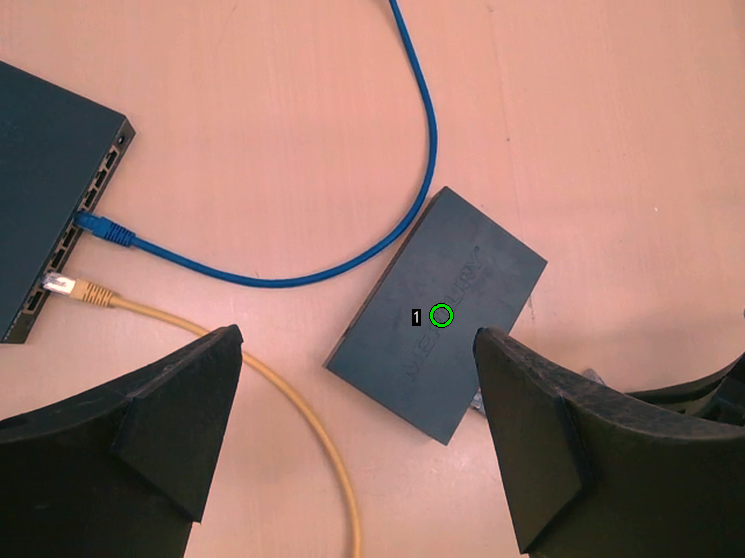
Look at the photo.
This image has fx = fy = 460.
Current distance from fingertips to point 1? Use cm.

17.7 centimetres.

